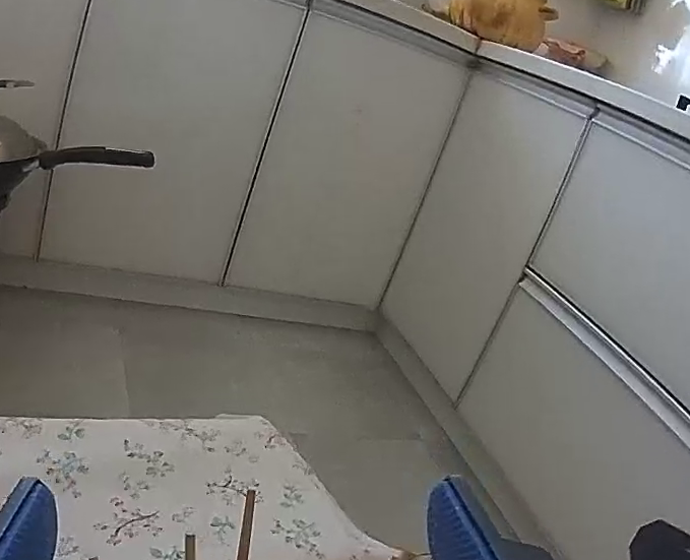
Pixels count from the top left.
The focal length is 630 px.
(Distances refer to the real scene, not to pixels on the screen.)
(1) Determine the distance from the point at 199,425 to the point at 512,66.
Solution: Close to 96.7 centimeters.
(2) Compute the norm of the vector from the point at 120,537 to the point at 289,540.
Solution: Close to 15.2 centimeters.
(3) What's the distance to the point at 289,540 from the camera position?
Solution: About 52.4 centimeters from the camera.
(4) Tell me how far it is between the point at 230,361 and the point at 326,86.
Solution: The distance is about 60.0 centimeters.
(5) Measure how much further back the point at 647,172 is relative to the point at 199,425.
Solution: Looks like 29.0 centimeters.
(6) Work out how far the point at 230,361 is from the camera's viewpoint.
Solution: Approximately 128.0 centimeters.
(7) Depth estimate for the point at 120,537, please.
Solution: Roughly 45.5 centimeters.
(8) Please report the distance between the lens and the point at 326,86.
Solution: Its depth is about 123.8 centimeters.
